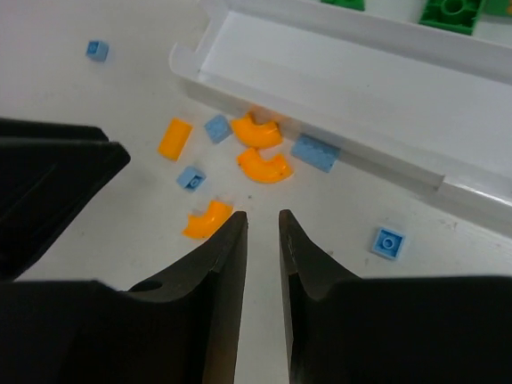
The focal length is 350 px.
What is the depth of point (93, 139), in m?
0.204
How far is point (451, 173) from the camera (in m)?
0.215
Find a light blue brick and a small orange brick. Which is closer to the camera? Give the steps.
Light blue brick: pixel (320, 154), depth ≈ 24.6 cm
Small orange brick: pixel (179, 130), depth ≈ 28.7 cm
Comparison: 24.6 < 28.7
Closer: light blue brick
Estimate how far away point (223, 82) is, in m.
0.287
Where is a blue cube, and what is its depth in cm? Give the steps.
Location: (98, 49)
Opposite edges: (95, 61), (99, 40)
Span in pixels = √((99 − 95)² + (61 − 40)²) = 21 px
Physical span ≈ 2.0 cm
Distance from the camera = focal length × physical span / span in pixels = 350 × 2.0 / 21 = 33.3 cm
